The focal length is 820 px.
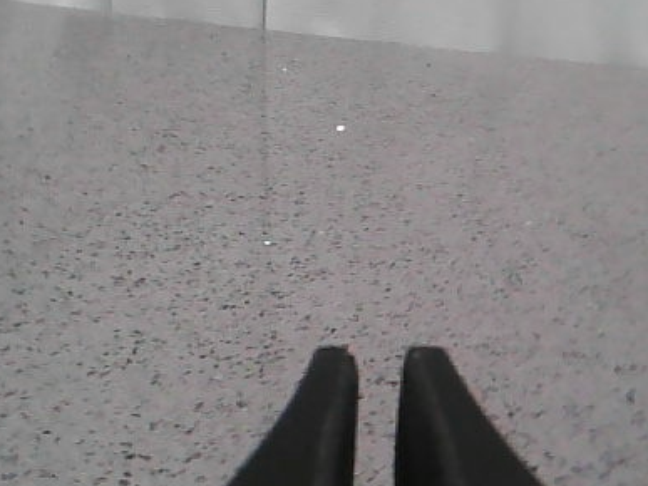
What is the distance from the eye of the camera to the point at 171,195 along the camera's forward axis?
1.227ft

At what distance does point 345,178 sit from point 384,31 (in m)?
0.26

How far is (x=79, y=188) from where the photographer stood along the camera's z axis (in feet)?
1.23

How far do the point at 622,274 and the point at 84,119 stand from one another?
0.29 meters

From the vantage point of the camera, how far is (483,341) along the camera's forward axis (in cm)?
28.3

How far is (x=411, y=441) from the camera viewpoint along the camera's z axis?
0.322ft

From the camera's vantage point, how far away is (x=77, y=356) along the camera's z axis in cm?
27.0

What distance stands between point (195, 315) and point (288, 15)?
0.39 m

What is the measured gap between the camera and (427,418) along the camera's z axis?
9.3cm

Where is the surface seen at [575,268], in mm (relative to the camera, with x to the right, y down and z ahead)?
(101, 11, 329)

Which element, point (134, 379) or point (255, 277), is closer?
point (134, 379)

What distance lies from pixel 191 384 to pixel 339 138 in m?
0.22

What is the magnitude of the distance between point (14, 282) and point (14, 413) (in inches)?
2.84

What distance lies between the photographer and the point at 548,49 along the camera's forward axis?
61.4 cm

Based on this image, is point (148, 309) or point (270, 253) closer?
point (148, 309)

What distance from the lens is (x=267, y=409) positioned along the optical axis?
0.25 meters

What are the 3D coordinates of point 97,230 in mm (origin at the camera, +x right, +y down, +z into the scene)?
(-91, -6, 341)

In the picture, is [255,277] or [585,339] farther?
[255,277]

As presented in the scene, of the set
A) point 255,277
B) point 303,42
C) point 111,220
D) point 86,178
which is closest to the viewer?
point 255,277

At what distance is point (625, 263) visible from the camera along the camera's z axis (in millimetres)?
335

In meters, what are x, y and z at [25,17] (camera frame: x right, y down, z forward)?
(-0.224, -0.170, 0.631)

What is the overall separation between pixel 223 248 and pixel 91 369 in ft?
0.27

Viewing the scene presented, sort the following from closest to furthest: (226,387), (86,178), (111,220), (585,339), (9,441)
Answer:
1. (9,441)
2. (226,387)
3. (585,339)
4. (111,220)
5. (86,178)
